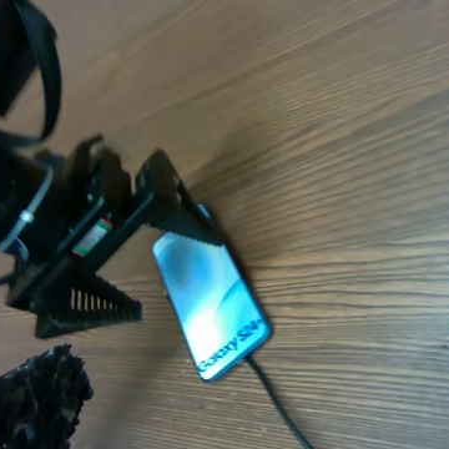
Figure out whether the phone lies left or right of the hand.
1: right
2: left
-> 2
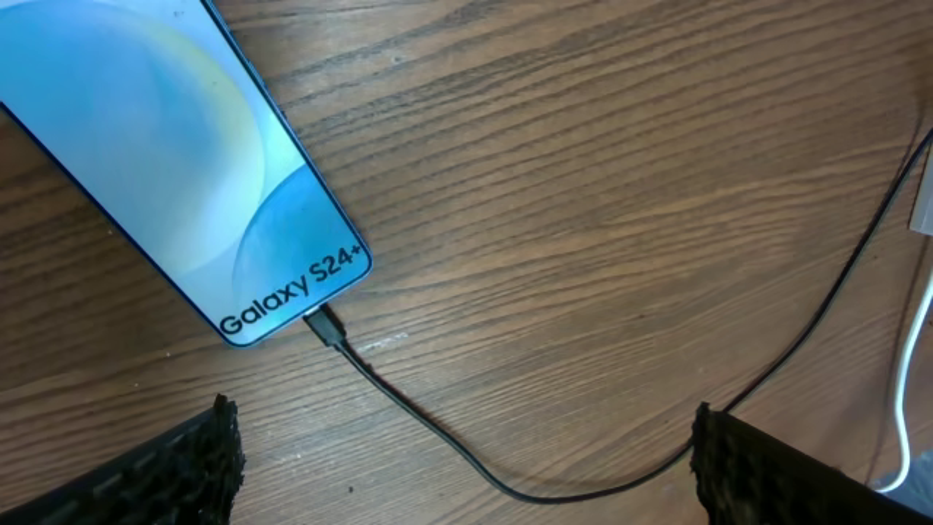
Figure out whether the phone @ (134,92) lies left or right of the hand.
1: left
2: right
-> 1
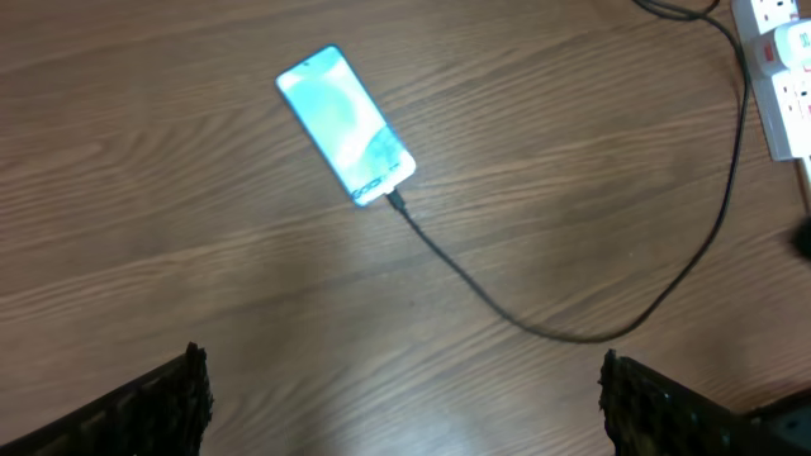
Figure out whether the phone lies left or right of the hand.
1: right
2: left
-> 2
